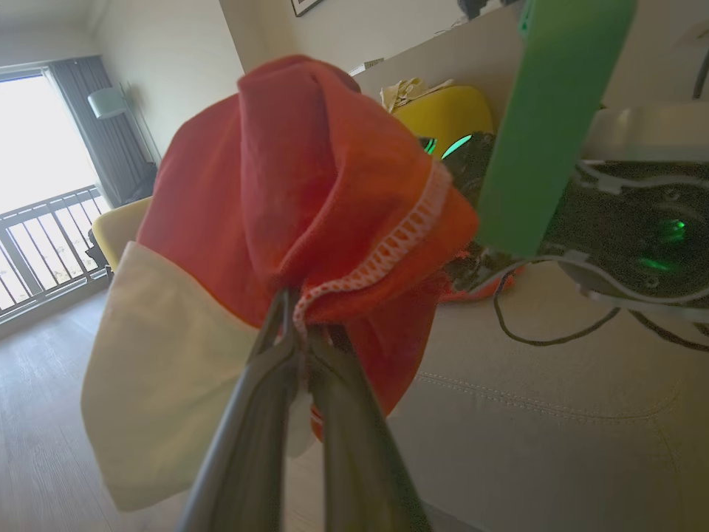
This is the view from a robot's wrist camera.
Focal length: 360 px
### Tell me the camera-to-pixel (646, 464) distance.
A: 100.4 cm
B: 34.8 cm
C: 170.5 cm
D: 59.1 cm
B

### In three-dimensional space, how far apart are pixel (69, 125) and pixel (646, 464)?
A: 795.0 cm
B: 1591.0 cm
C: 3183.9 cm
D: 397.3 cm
D

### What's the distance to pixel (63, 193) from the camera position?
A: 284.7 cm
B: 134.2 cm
A

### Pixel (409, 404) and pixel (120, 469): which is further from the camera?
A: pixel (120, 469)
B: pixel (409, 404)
B

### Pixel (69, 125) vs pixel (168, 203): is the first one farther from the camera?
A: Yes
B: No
A

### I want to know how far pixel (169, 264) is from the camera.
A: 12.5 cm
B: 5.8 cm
A

